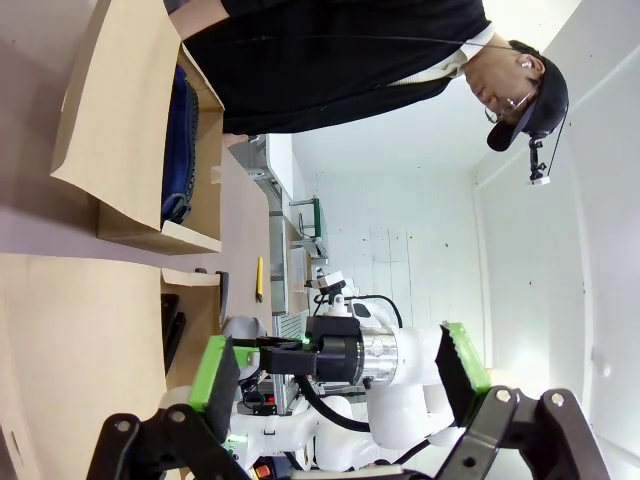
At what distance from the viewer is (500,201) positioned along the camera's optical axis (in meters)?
3.022

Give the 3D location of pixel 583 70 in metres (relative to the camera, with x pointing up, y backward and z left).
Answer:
(1.042, -1.567, -1.571)

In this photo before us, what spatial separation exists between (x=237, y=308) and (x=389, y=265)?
9.748 feet

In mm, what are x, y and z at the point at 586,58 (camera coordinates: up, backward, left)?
(1097, -1504, -1565)

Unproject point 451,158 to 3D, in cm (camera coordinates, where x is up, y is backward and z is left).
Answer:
(88.2, -344.9, -133.5)

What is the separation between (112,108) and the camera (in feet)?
0.663

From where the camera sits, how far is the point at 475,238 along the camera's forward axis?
11.745 feet

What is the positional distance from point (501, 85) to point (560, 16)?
1.924 meters

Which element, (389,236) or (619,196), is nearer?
(619,196)

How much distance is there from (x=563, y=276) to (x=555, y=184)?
630 mm

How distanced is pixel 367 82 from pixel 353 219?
3.226m

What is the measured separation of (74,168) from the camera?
0.164m

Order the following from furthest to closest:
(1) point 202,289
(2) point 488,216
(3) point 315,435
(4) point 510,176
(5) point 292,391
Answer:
(2) point 488,216 → (4) point 510,176 → (5) point 292,391 → (3) point 315,435 → (1) point 202,289

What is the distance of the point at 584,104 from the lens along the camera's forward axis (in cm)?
163.9

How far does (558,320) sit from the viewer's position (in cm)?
209.5

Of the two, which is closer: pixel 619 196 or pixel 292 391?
pixel 619 196

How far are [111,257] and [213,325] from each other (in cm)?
19.5

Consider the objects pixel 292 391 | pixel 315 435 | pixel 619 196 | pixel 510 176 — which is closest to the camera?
pixel 315 435

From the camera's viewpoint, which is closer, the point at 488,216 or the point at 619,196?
the point at 619,196

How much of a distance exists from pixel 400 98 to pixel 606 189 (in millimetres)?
1694

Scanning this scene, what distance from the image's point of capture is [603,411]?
147.6cm

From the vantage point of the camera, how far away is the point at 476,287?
3485mm

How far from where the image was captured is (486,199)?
10.982 feet
